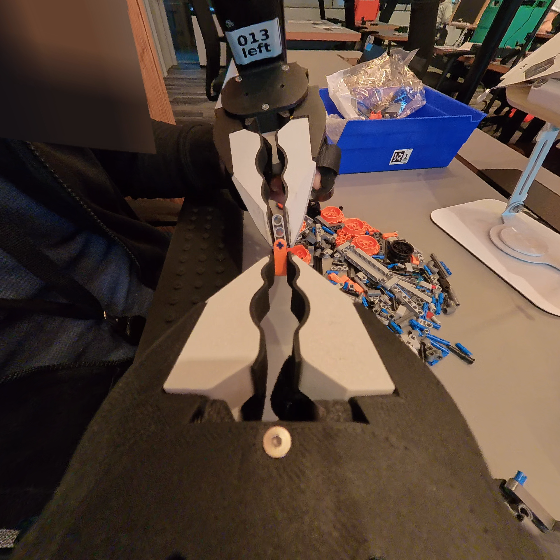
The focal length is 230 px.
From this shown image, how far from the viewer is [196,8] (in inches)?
58.15

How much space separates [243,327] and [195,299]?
197 mm

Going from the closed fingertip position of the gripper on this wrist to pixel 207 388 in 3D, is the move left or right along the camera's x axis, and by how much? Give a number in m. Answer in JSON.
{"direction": "left", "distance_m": 0.020}

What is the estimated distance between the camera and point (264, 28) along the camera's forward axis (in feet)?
0.554

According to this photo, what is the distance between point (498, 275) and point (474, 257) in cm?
3.8

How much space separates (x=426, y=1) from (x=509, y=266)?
262.2 centimetres

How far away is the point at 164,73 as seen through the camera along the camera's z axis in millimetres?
4025

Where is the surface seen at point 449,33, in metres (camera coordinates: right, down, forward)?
(2.501, -3.622, 3.459)

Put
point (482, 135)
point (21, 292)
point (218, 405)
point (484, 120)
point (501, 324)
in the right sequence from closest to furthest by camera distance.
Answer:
point (218, 405) < point (21, 292) < point (501, 324) < point (482, 135) < point (484, 120)

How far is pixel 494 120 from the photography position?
2336 mm

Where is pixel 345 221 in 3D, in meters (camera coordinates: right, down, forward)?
(0.104, -0.093, 0.370)

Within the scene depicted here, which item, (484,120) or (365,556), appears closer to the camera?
(365,556)

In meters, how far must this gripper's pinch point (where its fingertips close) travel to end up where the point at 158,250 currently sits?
0.230

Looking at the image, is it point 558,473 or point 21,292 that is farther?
point 558,473

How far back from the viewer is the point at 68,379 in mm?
171

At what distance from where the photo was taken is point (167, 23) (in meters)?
4.223

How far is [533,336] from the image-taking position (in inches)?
10.40

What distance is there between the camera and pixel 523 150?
1748 mm

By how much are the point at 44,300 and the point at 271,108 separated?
0.743ft

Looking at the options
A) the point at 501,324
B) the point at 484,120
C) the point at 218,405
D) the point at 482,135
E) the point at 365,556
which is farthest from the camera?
the point at 484,120

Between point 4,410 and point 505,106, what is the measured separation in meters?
3.716

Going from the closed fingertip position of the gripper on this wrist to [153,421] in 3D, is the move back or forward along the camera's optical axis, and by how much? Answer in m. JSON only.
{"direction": "back", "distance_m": 0.096}

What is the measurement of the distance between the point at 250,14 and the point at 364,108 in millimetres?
493

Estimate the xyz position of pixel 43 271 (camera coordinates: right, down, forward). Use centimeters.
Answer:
(-17.1, -0.6, 17.0)

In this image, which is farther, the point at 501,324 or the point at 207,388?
the point at 501,324

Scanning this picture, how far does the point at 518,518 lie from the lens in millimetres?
147

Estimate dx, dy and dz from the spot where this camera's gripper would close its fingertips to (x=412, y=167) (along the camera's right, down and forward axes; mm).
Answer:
(288, -230, 358)
